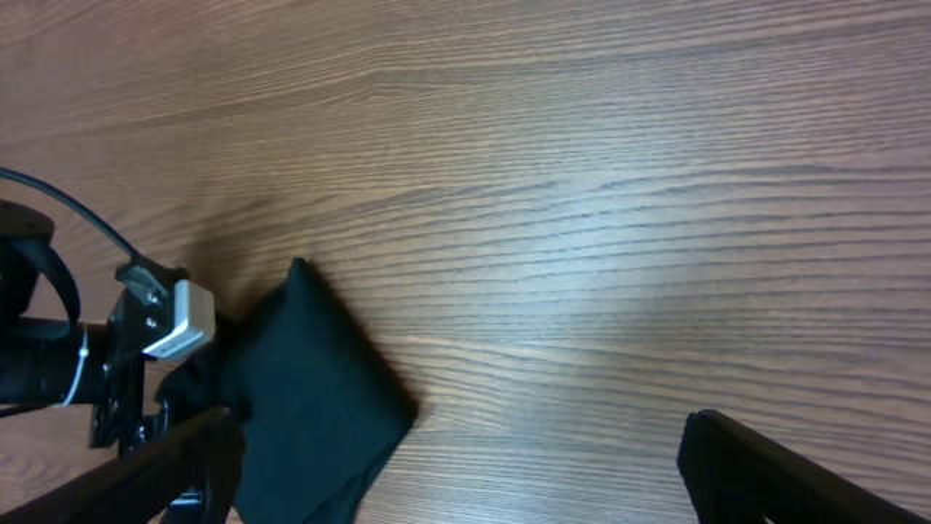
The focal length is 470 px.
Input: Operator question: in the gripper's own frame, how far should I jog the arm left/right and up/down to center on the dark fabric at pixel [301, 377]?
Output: You'd move 13.3 centimeters left and 17.9 centimeters down.
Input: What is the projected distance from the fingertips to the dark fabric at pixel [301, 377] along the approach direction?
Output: About 24.1 centimeters, forward only.
